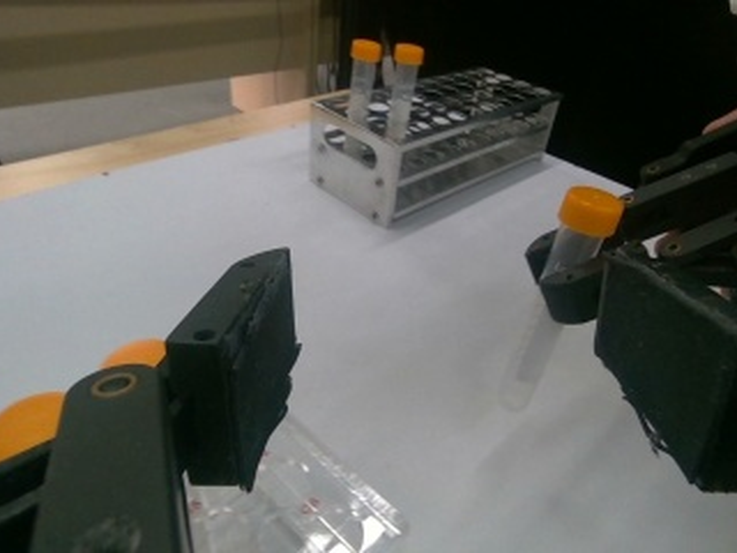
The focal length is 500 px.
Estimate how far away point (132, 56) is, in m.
1.418
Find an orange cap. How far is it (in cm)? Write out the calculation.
Position in the image: (590, 210)
Edges: (565, 201), (619, 222)
Apparent size = √((619 − 565)² + (222 − 201)²) = 58 px
Physical size ≈ 2.0 cm
Distance = focal length × physical size ÷ apparent size = 500 × 2.0 ÷ 58 = 17.2 cm
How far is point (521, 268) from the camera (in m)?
0.388
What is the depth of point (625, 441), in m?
0.273
